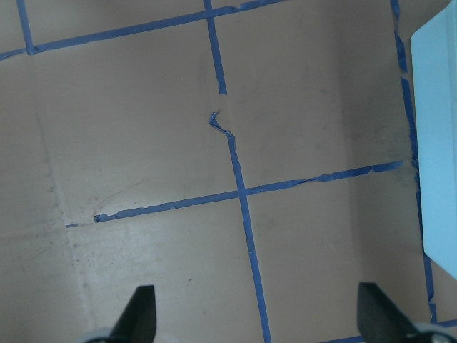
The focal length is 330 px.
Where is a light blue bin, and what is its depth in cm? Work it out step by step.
Location: (433, 43)
Edges: (434, 17), (434, 260)
Span in pixels = 260 - 17 = 243 px
Real span ≈ 30.4 cm
Depth = focal length * real span / span in pixels = 330 * 30.4 / 243 = 41.3 cm
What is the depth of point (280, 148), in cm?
44.8
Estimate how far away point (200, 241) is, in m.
0.464
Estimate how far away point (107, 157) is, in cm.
45.3
